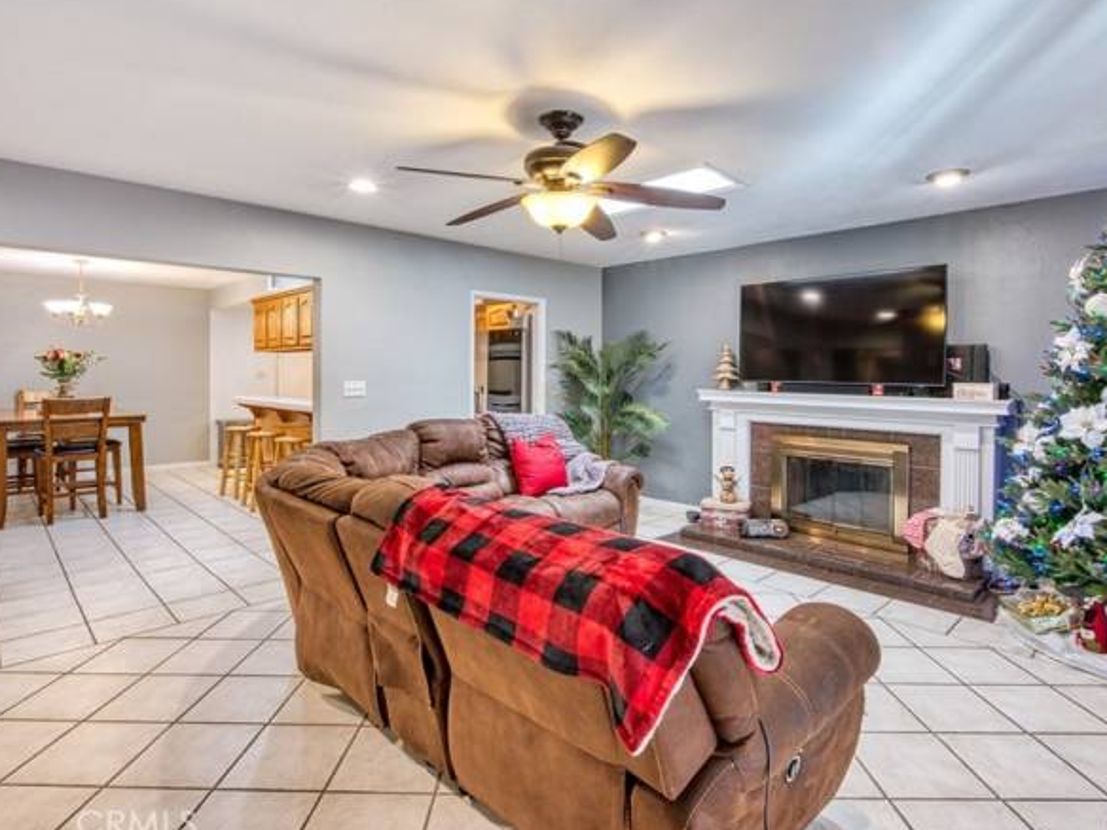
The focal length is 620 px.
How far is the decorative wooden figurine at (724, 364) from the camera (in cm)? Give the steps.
Edge pixels: (729, 345), (722, 389)
Real size ≈ 38.2 cm
Size in the image = √((729 - 722)² + (389 - 345)²) = 45 px
Distance = focal length × real size / size in the image = 620 × 38.2 / 45 = 526.3 cm
